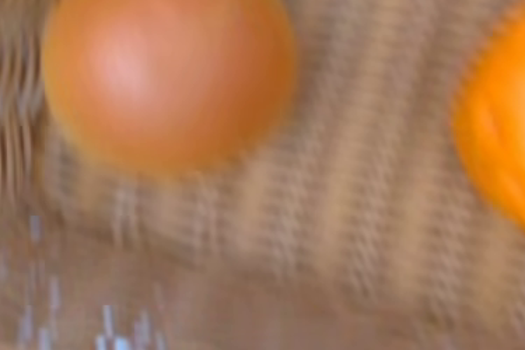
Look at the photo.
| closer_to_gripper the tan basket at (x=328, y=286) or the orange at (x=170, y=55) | The orange. |
